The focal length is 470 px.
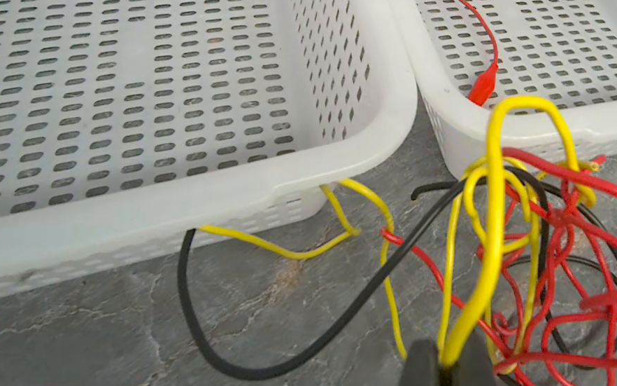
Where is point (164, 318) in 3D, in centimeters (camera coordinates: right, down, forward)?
(-6.2, 5.1, 26.1)

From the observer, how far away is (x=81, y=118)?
0.31 meters

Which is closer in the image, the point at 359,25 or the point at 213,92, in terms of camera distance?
the point at 359,25

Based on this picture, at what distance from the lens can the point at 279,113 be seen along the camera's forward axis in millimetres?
307

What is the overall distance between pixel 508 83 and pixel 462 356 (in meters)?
0.26

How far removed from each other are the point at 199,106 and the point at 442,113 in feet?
0.58

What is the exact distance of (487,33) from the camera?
1.043 ft

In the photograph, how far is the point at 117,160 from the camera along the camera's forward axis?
0.29m

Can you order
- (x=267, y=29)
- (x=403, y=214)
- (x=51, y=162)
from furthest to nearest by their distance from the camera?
1. (x=267, y=29)
2. (x=51, y=162)
3. (x=403, y=214)

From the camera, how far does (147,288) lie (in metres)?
0.27

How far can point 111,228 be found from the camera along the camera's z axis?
0.17 meters

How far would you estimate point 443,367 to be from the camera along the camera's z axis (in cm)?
8.9

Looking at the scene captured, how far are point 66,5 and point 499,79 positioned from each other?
0.30 metres

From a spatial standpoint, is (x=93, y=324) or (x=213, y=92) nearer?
(x=93, y=324)

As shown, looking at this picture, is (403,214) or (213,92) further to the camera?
(213,92)

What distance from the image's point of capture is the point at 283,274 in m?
0.27

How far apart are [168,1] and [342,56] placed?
0.571 ft

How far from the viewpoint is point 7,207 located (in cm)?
28.7

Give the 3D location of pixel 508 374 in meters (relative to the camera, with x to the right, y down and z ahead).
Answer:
(0.095, 0.080, 0.225)

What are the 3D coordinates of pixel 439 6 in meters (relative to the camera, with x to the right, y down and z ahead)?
(0.102, -0.136, 0.346)

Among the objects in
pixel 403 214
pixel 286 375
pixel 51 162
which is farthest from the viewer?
pixel 51 162

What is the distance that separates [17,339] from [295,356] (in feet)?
0.39
